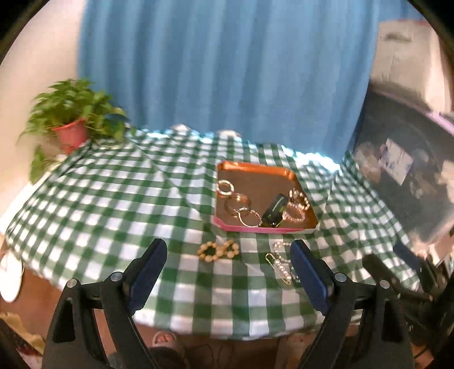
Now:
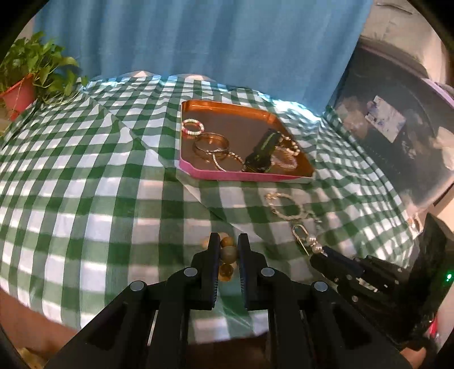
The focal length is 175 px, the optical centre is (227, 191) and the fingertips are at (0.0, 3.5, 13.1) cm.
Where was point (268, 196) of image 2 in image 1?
[275, 245]
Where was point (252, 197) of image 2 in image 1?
[263, 245]
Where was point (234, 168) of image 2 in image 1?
[253, 223]
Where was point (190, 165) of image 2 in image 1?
[221, 221]
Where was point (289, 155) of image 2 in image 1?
[299, 210]
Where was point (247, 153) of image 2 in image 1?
[263, 212]
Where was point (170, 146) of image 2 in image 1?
[207, 203]
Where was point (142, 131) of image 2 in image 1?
[187, 190]
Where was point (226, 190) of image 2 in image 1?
[245, 240]
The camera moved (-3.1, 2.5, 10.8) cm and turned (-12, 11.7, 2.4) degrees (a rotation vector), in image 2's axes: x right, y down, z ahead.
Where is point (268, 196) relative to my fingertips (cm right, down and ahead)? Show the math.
Same point in image 1: (275, 245)
Lens distortion: too large to triangulate
Depth by eye ≈ 25.0 cm
Right of the camera ≈ 6.0 cm
Down from the camera ≈ 0.6 cm
Offset = (right, down, depth) − fingertips = (6.0, 0.6, 25.0) − (0.0, 3.5, 13.1) = (6.0, -2.9, 11.9) cm
If I closed now, would that point be between the fingertips? no
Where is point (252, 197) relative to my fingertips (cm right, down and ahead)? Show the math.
Same point in image 1: (263, 245)
Lens distortion: too large to triangulate
Depth by eye ≈ 24.2 cm
Right of the camera = (x − centre x) × depth / focal length = (252 − 227) × 24.2 / 175 = 3.5 cm
Down from the camera = (y − centre y) × depth / focal length = (197 − 191) × 24.2 / 175 = 0.8 cm
Offset = (right, down, depth) − fingertips = (3.5, 0.8, 24.2) − (0.0, 3.5, 13.1) = (3.5, -2.7, 11.1) cm
If I closed now, would that point be between the fingertips? no
